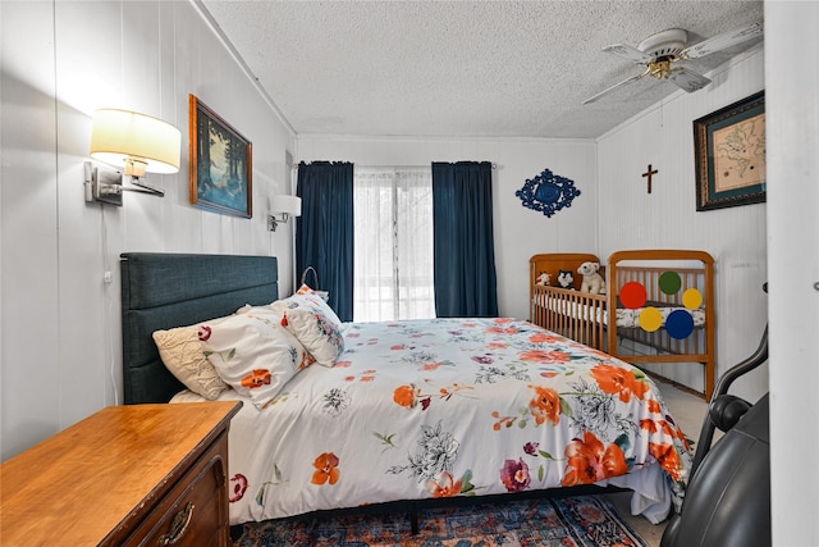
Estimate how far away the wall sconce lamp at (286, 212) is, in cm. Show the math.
Edge pixels: (275, 195), (275, 231)
Physical size ≈ 29.3 cm
Size in the image = 231 - 195 = 36 px
Focal length ≈ 360 px
Distance from the camera = focal length · physical size / size in the image = 360 · 29.3 / 36 = 293.0 cm
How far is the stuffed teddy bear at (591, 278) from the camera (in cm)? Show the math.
Edge pixels: (591, 261), (591, 293)
Physical size ≈ 32.6 cm
Size in the image = 293 - 261 = 32 px
Distance from the camera = focal length · physical size / size in the image = 360 · 32.6 / 32 = 366.8 cm
